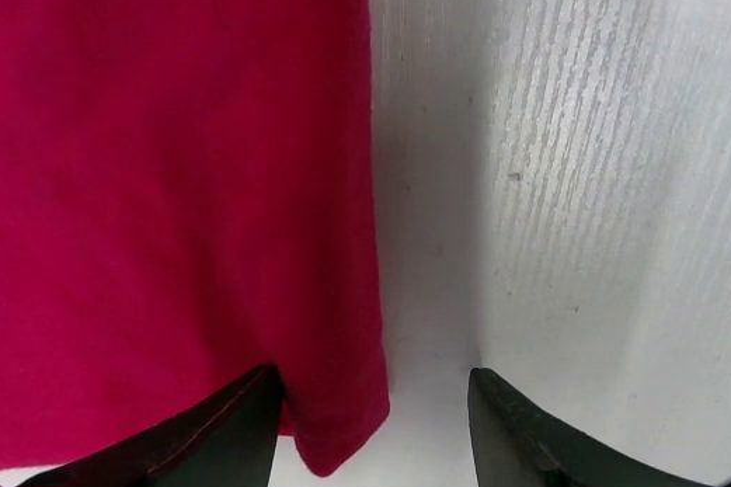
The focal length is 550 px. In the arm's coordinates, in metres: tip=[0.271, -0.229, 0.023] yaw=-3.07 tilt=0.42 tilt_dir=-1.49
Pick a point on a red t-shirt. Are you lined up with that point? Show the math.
Red t-shirt: pixel (163, 209)
Going straight down, the gripper lands at: (375, 377)
Error right in the image ≈ -0.049 m
Error up in the image ≈ 0.048 m
Image right, in the arm's axes = (cos(yaw), sin(yaw)) = (cos(-3.07), sin(-3.07)) = (-0.997, -0.072)
Image up, in the arm's axes = (-sin(yaw), cos(yaw)) = (0.072, -0.997)
Move = error right × image right + error up × image up = -0.049 × (-0.997, -0.072) + 0.048 × (0.072, -0.997) = (0.052, -0.044) m
New position = tip + move = (0.271, -0.229) + (0.052, -0.044) = (0.323, -0.273) m
Distance to move = √(0.052² + (-0.044)²) = 0.068 m
Lined up (within 0.02 m)? 0.068 ≥ 0.02, so no
